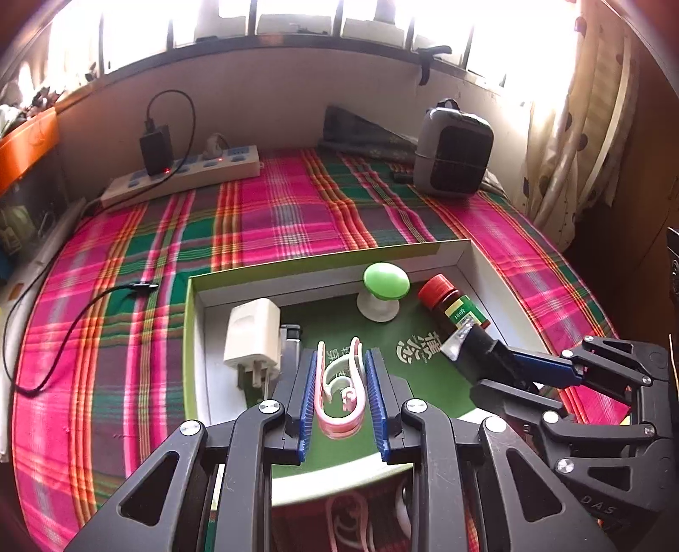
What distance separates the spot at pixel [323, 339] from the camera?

about 18.3 cm

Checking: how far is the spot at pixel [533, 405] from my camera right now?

about 9.0 cm

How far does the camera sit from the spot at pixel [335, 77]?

about 33.9 cm

